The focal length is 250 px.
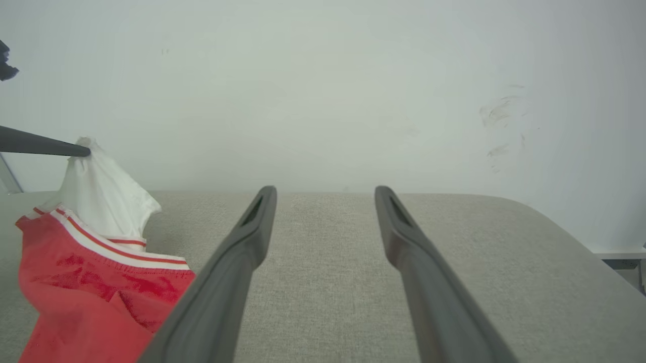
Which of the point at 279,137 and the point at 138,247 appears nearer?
the point at 138,247

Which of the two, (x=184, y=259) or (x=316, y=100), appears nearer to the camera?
(x=184, y=259)

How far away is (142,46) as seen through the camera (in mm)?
529

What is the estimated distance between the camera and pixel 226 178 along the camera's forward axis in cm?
65.2

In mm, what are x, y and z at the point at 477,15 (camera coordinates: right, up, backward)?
(304, 319, -463)

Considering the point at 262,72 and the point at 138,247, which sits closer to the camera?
the point at 138,247

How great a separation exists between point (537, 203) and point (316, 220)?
63.0cm

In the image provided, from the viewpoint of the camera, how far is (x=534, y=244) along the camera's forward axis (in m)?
0.31

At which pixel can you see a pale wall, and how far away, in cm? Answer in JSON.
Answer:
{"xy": [323, 91], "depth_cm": 54.3}

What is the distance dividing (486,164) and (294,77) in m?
0.50

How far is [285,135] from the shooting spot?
1.938 feet

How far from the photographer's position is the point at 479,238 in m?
0.32

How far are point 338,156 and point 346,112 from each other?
108mm

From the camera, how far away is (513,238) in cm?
31.9

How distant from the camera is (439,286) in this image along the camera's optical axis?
6.4 cm

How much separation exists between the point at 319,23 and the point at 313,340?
531 millimetres

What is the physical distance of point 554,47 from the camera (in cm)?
47.5

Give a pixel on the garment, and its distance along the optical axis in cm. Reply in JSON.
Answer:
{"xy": [86, 252], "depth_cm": 23.9}

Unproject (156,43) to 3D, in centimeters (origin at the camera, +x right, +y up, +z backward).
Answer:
(-36.2, 29.9, -52.4)
